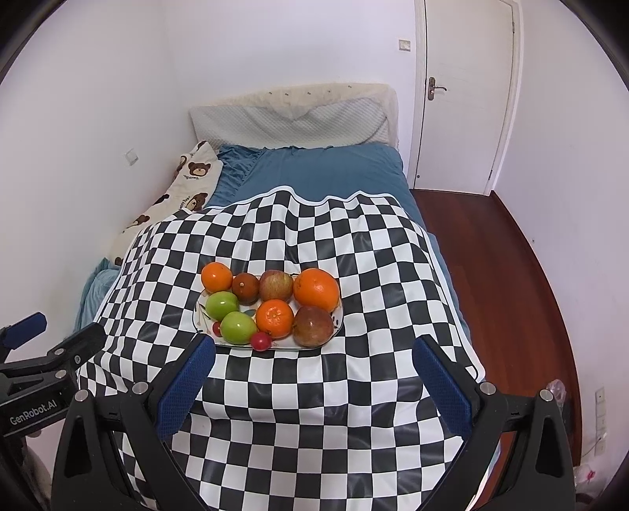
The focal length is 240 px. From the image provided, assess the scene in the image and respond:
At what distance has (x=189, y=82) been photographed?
1277 mm

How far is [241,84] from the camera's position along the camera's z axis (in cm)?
135.0

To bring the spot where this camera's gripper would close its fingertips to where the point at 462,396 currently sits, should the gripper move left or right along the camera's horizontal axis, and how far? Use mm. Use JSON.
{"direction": "right", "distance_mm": 52}

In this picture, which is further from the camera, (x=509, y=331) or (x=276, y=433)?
(x=509, y=331)

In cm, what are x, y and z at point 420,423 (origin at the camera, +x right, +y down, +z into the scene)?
(16.9, 24.7, 29.7)

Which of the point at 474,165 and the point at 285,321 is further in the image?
the point at 474,165

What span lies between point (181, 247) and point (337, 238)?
0.344 meters

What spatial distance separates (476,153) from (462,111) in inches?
16.45

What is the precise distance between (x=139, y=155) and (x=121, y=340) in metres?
1.298

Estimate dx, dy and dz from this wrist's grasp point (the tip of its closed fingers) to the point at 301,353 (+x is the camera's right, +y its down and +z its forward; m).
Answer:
(-0.019, 0.102, 0.241)

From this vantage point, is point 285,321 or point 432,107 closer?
point 285,321

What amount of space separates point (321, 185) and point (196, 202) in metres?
0.727

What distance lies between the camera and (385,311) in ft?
1.302

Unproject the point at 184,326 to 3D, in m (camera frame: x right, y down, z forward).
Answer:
(-0.241, 0.112, 0.403)

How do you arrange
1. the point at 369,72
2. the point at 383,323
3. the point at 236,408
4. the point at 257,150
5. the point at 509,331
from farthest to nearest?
the point at 257,150 → the point at 369,72 → the point at 509,331 → the point at 383,323 → the point at 236,408

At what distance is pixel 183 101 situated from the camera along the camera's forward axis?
4.491 feet

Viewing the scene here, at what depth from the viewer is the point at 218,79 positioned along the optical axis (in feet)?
4.260

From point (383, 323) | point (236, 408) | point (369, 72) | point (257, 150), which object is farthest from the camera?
point (257, 150)

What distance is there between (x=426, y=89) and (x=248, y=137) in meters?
1.383

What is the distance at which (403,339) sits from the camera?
0.351m

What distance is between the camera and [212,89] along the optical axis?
1.360 metres

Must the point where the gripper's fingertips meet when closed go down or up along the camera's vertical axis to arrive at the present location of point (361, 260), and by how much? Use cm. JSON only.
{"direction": "up", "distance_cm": 4.9}

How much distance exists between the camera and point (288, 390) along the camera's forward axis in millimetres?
330

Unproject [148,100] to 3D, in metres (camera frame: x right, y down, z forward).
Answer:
(-1.065, -1.083, 1.019)

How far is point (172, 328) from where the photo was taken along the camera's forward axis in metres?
0.395

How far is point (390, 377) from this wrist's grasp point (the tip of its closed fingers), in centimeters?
25.1

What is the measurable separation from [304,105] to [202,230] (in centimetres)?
138.7
